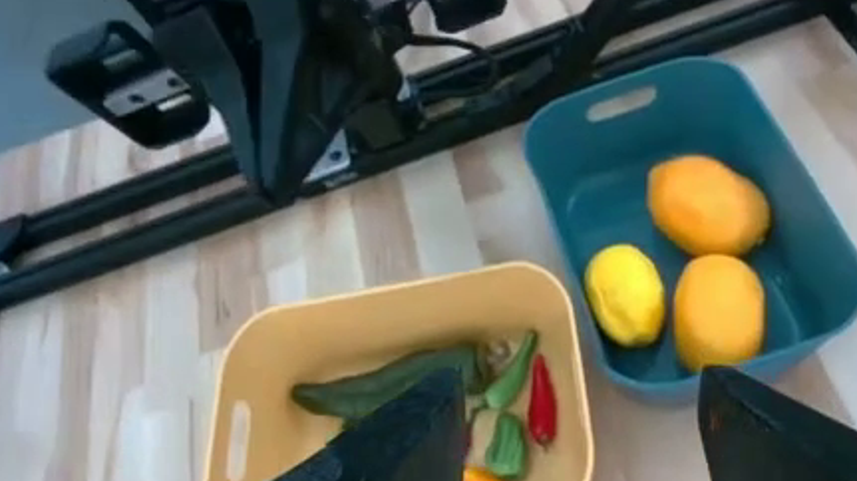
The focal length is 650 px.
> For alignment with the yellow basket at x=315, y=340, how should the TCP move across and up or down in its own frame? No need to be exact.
6 inches to the left; 4 inches down.
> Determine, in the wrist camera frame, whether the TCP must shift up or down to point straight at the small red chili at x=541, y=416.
Down.
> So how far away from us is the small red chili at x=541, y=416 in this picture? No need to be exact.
Approx. 15 inches.
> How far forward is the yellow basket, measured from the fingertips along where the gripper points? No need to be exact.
Approx. 11 inches.
